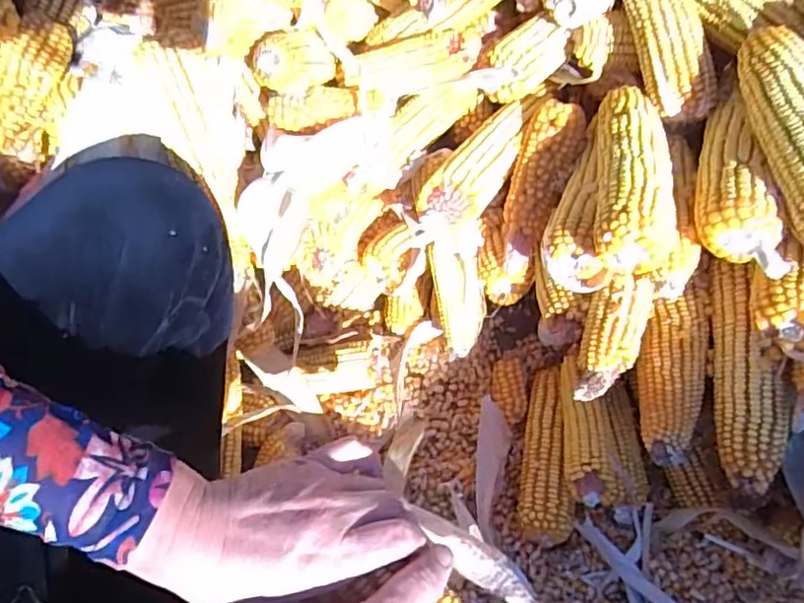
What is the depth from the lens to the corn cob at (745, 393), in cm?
50.0
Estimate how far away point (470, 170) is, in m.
0.570
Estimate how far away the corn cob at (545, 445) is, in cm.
62.2
